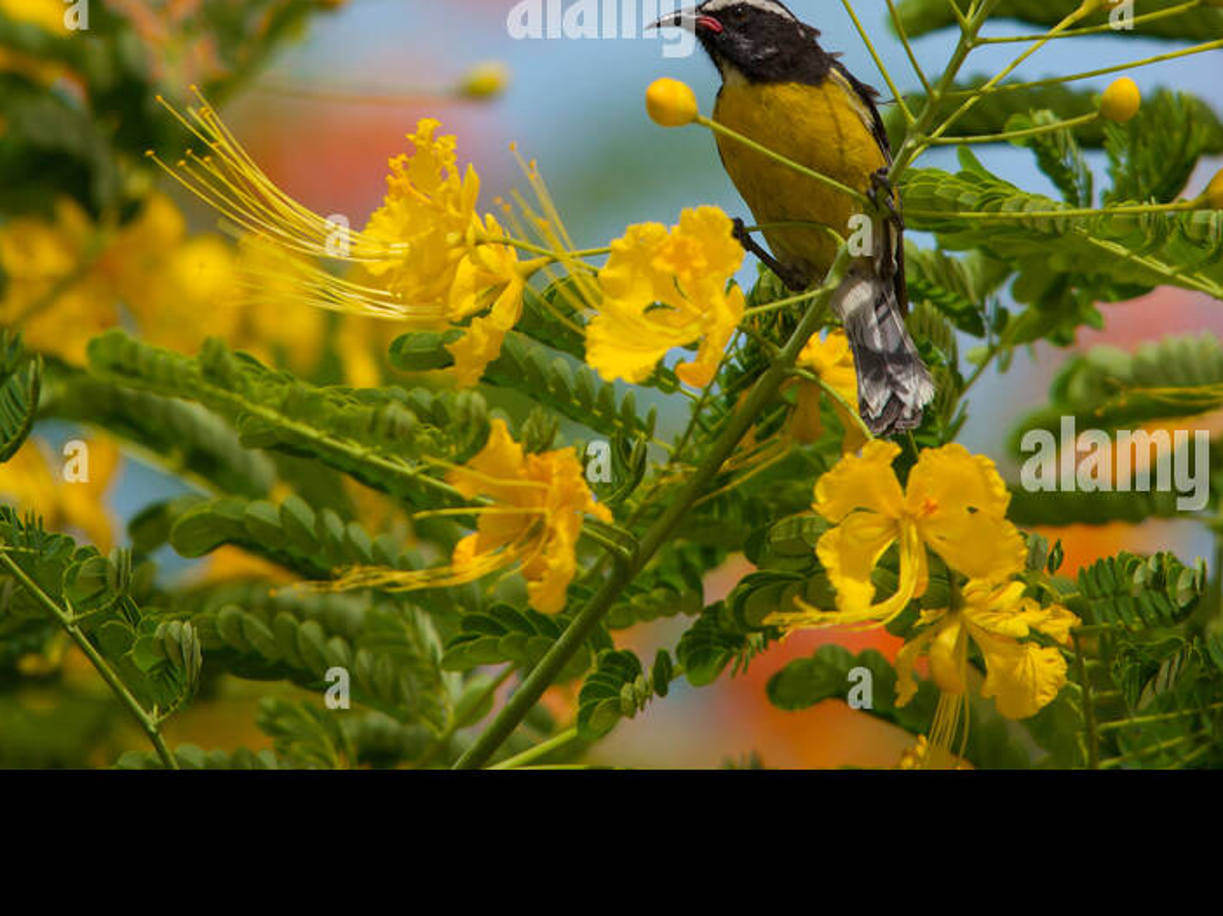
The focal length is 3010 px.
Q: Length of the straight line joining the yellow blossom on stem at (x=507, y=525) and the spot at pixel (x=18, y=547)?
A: 111 millimetres
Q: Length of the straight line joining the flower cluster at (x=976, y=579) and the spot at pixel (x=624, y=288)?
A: 101 millimetres
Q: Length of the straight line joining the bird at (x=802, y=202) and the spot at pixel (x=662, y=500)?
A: 75 millimetres
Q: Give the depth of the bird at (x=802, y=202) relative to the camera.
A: 660 millimetres
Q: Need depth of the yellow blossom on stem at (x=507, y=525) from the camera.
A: 679 millimetres
